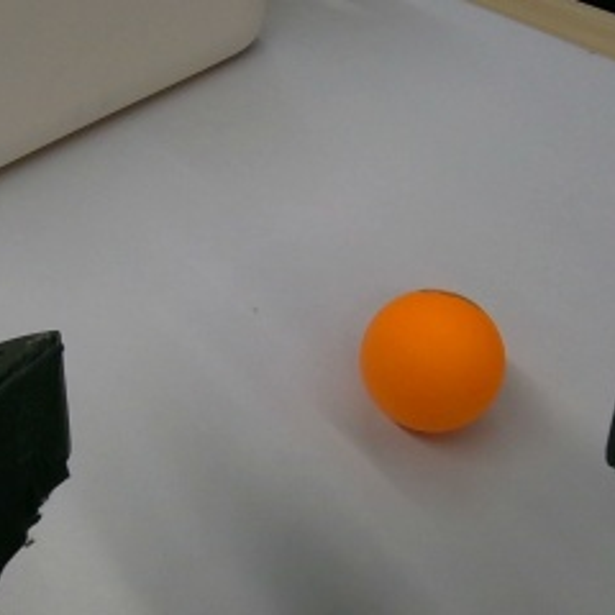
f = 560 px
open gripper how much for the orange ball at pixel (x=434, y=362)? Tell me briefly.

The estimated width of the orange ball at pixel (x=434, y=362) is 0.038 metres.

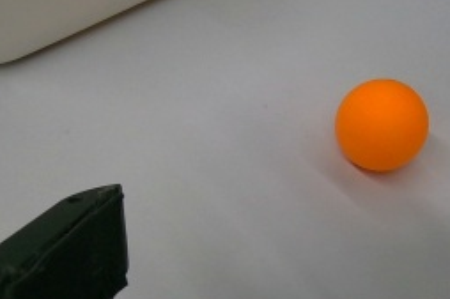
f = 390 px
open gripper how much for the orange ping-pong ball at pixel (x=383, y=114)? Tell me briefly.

The estimated width of the orange ping-pong ball at pixel (x=383, y=114) is 0.038 metres.

